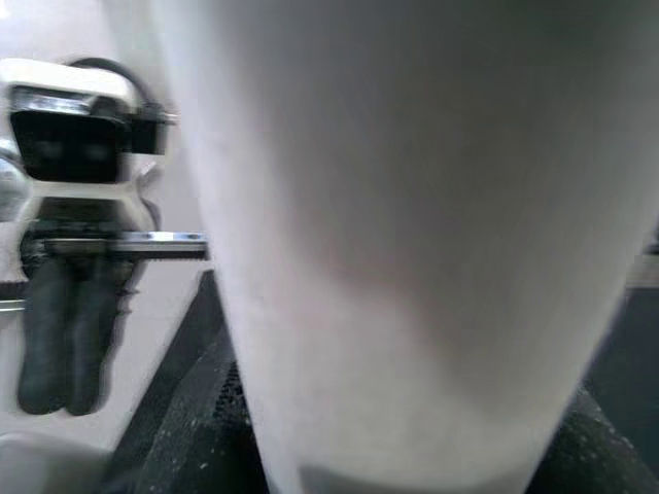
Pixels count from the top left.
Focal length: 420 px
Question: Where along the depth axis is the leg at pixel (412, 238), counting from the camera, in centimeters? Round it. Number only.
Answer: 5

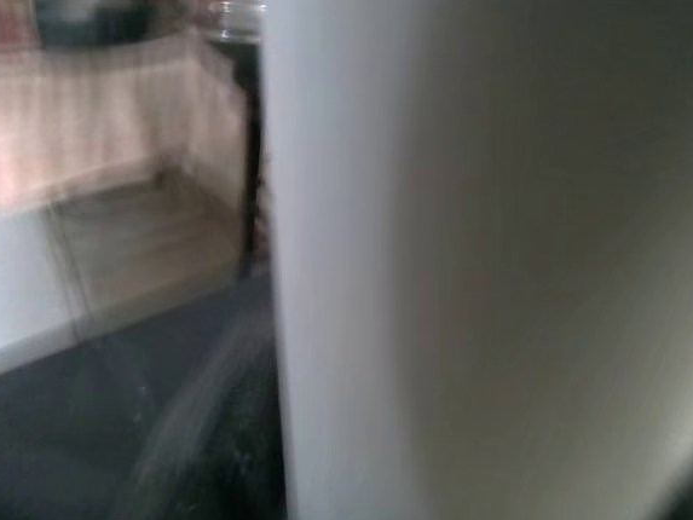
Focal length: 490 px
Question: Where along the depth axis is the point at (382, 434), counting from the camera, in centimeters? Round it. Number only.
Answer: 6

